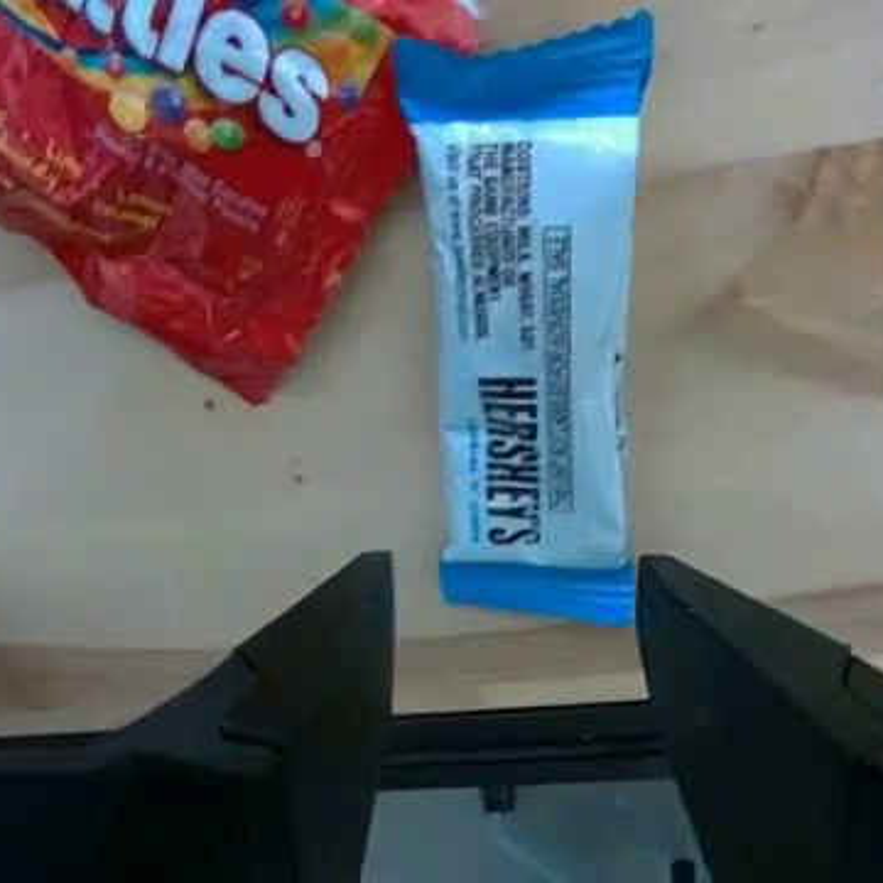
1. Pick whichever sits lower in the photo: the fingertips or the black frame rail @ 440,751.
the black frame rail @ 440,751
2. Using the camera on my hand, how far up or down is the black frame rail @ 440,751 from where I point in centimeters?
down: 6.2
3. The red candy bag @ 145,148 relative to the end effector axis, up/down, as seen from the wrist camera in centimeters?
up: 5.7
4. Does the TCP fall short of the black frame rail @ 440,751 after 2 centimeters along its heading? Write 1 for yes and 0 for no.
1
